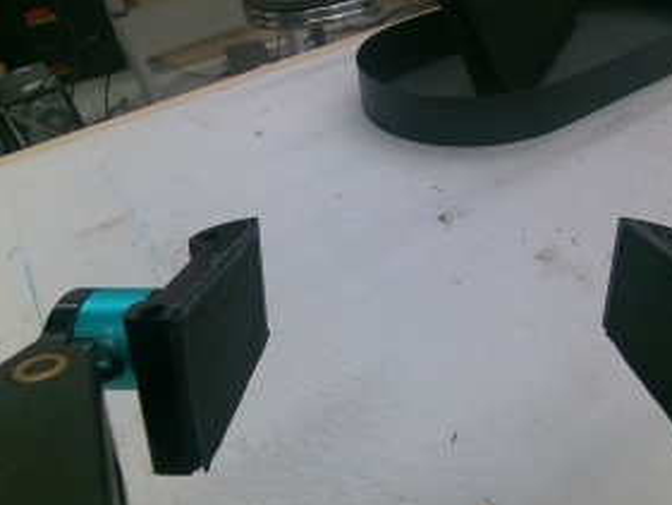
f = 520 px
In three-dimensional space, how far apart are the tray located at x=457, y=108 and the spot at pixel x=104, y=56? I need it in inches. No need to be exact. Just the number.

100

Please report the distance between the lens and the tray located at x=457, y=108. I need it in inches. No need to be exact. Just the number.

11

which one is more distant the spot at pixel x=216, y=13 or the spot at pixel x=104, y=56

spot at pixel x=104, y=56

the spot at pixel x=536, y=499 or the spot at pixel x=498, y=183 nearer to camera

spot at pixel x=536, y=499

The spot at pixel x=546, y=420 — depth? I need it in inches. No need to be exact. Just the number.

6

Answer this for the image: the spot at pixel x=175, y=345 closer to the camera than the spot at pixel x=115, y=84? (yes/no)

Yes

Compute the norm of the vector from the spot at pixel x=546, y=420 to the spot at pixel x=536, y=499. I need it in inches. No need to be exact. Just the number.

1

